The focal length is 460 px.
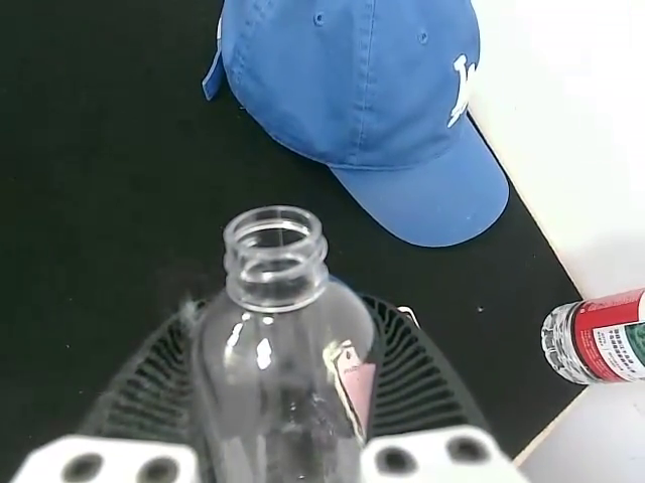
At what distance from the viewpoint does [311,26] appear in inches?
10.82

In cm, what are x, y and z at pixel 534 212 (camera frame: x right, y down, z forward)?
(18.7, -2.1, 39.3)

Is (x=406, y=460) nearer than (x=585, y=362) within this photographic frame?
Yes

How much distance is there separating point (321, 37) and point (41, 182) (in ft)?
0.602

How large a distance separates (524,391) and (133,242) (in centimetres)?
28.9

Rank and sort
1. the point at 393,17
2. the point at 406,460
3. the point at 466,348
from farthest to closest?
the point at 466,348 → the point at 393,17 → the point at 406,460

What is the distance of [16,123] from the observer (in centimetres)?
26.8

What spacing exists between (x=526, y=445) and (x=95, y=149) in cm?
34.9

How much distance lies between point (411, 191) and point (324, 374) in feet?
0.804

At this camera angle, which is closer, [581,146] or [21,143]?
[21,143]

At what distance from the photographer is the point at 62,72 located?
11.21 inches

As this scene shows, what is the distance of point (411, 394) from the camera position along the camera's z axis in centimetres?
9.3

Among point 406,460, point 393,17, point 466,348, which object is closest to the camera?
point 406,460

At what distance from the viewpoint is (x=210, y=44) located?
325 millimetres

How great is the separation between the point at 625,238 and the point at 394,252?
0.187 m

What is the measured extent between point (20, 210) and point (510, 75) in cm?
36.8

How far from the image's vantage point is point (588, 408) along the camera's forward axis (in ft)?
1.168

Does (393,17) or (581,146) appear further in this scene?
(581,146)

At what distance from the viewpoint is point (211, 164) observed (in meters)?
0.301

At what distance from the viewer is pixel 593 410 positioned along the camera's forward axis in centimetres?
35.7

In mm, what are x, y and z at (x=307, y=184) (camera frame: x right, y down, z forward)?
(-6, -37, 321)

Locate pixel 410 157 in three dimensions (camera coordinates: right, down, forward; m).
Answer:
(0.064, -0.054, 0.310)

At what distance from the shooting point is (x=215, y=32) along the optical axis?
32.9cm
